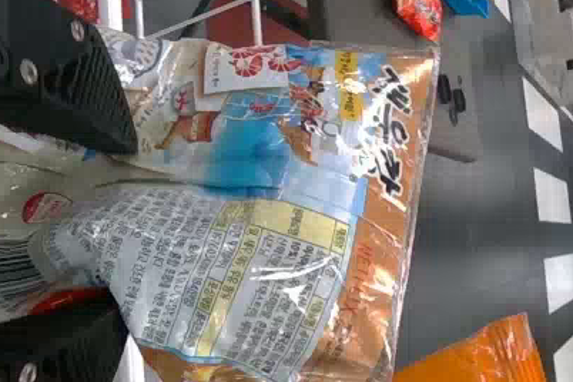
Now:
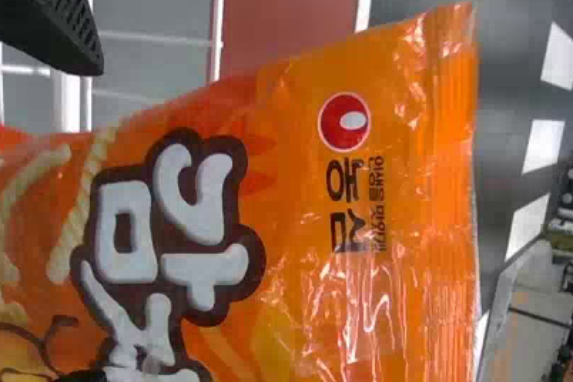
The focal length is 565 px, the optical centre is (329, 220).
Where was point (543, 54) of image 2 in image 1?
[534, 197]
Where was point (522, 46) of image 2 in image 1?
[512, 194]
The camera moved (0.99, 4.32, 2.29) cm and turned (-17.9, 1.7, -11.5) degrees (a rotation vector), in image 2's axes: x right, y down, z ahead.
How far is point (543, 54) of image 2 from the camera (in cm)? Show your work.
In image 1: (534, 197)
Lens distortion: small
Without the rotation = (534, 197) rotated by (17.9, -1.7, 11.5) degrees = (544, 57)
Disparity in y = 57 − 54 = 3 px, too small to triangulate
Depth by eye ≈ 519.4 cm
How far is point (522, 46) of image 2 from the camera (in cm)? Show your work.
In image 1: (512, 194)
Lens distortion: small
Without the rotation = (512, 194) rotated by (17.9, -1.7, 11.5) degrees = (523, 49)
Disparity in y = 49 − 46 = 3 px, too small to triangulate
Depth by eye ≈ 459.8 cm
